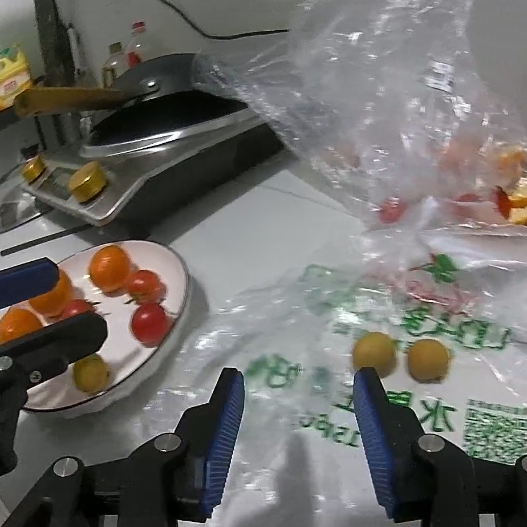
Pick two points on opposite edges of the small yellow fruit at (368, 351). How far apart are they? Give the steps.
Real size ~ 2.6 cm
Edge pixels: (353, 347), (396, 359)
Size in the image = sqrt((396 - 353)**2 + (359 - 347)**2) = 45 px
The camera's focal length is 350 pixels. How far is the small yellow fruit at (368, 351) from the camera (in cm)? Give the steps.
Distance = focal length * real size / size in the image = 350 * 2.6 / 45 = 20.2 cm
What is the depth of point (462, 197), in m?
0.297
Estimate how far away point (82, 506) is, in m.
0.055
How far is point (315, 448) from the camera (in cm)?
17.1
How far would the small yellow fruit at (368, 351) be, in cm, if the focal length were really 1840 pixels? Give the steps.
Distance = focal length * real size / size in the image = 1840 * 2.6 / 45 = 106.3 cm
